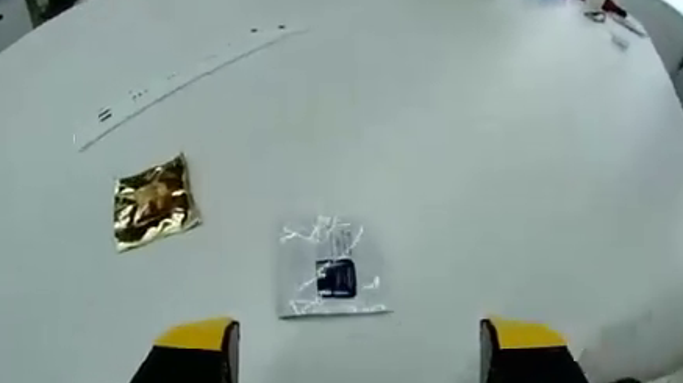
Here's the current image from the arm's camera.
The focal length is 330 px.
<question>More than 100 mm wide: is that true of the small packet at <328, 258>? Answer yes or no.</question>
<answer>No</answer>
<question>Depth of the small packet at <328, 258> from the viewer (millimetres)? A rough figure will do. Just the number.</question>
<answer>188</answer>
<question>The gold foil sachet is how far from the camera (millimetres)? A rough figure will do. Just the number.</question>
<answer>198</answer>
